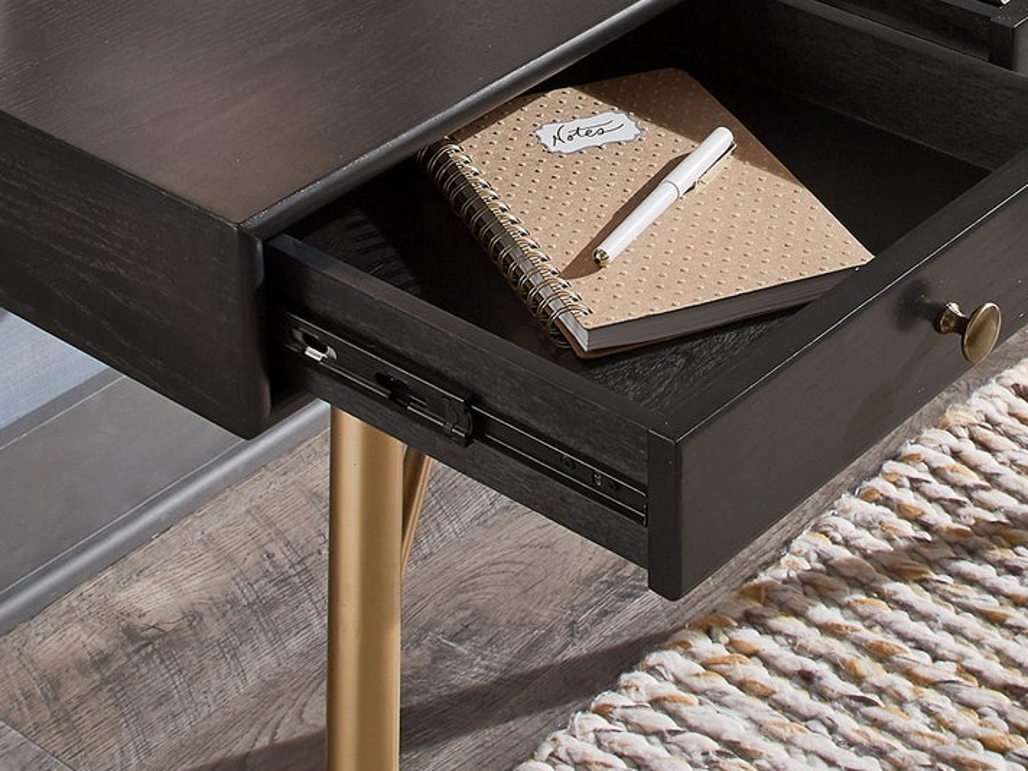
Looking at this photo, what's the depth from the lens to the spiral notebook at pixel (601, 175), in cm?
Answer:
222.8 centimetres.
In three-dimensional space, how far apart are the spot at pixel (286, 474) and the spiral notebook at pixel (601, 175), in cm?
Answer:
88.0 centimetres.
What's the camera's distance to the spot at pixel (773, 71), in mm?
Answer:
2362 millimetres.
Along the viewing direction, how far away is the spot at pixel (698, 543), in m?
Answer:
1.941 metres.
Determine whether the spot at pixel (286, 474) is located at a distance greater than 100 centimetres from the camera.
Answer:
Yes.
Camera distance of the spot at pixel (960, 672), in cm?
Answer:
277.3 centimetres.
